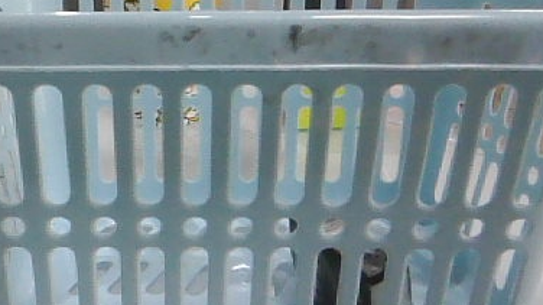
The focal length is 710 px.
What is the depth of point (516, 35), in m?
0.24
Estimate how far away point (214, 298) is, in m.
0.31
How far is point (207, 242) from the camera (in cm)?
30.0
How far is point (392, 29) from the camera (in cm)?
23.9
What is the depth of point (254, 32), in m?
0.24
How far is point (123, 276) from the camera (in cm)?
30.9
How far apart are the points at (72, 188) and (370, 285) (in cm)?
13.9
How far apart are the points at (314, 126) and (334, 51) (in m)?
0.04
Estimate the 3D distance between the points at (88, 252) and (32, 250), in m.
0.02
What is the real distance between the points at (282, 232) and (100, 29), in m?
0.12
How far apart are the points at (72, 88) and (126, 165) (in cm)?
3.8
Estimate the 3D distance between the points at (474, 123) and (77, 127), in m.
0.15
